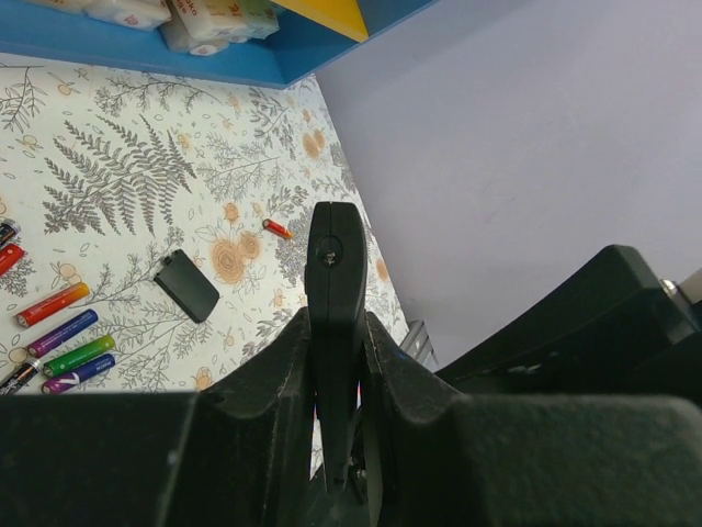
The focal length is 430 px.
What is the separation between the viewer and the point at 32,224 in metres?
0.270

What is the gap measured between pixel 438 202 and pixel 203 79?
1.424ft

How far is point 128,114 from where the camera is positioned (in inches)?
14.14

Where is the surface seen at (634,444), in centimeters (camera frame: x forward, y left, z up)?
(3.2, -2.2, -1.3)

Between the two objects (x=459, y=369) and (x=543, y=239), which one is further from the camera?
(x=543, y=239)

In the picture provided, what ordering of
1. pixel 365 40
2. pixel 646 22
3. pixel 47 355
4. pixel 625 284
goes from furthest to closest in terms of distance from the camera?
pixel 646 22, pixel 365 40, pixel 47 355, pixel 625 284

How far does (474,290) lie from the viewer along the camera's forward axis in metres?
0.762

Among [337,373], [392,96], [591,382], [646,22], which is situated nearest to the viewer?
[337,373]

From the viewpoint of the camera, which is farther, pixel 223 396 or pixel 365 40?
pixel 365 40

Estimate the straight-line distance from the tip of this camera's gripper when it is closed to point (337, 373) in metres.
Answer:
0.050

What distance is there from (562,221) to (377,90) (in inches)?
14.57

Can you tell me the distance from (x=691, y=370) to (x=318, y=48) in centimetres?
54.6

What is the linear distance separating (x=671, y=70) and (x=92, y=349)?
740mm

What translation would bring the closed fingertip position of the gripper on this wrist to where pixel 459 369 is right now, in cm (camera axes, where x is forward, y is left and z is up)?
(2.2, -4.8, -2.3)

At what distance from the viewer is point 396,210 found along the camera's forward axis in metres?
0.776

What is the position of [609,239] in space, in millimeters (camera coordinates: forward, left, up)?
(654, -410, 42)

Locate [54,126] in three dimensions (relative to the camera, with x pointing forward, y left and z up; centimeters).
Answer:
(30.0, 20.3, 9.9)

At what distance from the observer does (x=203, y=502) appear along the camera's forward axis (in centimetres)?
3.7

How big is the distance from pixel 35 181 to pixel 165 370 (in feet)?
0.514

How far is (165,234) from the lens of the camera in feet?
1.180

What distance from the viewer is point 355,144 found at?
77.1 cm

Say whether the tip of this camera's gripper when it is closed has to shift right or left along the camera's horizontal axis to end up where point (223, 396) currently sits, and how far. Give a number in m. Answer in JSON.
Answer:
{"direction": "left", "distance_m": 0.019}

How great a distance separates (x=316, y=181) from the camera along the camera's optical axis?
24.35 inches

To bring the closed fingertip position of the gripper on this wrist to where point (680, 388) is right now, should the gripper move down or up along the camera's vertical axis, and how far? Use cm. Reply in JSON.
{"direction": "down", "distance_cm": 2.1}

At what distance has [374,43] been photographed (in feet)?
2.339

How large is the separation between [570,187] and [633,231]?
111 mm

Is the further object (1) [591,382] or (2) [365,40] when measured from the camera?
(2) [365,40]
